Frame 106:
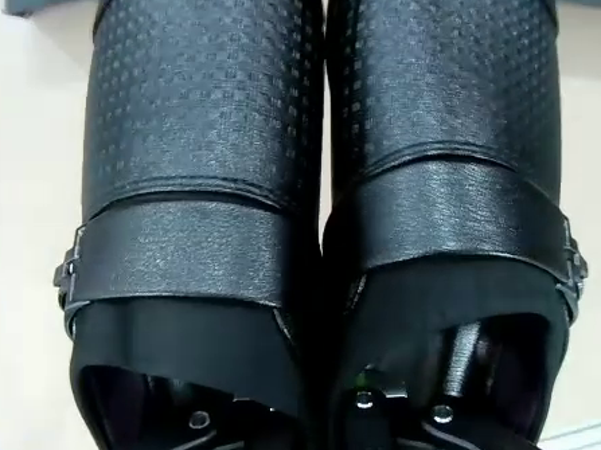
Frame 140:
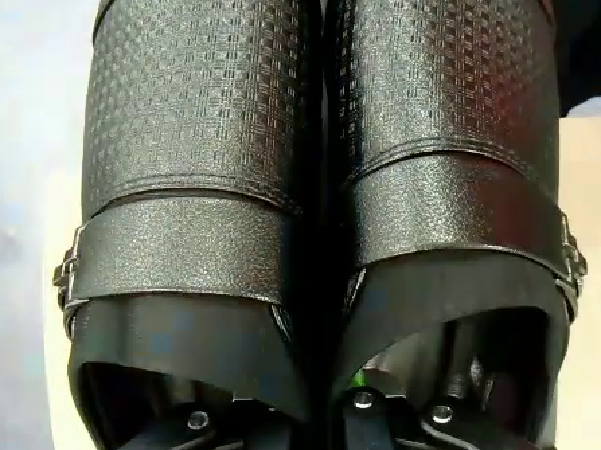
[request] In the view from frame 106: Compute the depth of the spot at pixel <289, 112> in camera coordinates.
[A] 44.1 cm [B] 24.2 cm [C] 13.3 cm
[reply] [C] 13.3 cm
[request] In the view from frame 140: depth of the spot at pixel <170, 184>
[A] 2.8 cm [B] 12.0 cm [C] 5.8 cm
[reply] [B] 12.0 cm
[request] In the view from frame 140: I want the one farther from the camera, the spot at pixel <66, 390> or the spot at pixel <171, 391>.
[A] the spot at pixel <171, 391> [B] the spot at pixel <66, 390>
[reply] [B] the spot at pixel <66, 390>
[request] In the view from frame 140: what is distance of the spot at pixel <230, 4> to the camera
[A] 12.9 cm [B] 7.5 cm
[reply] [A] 12.9 cm
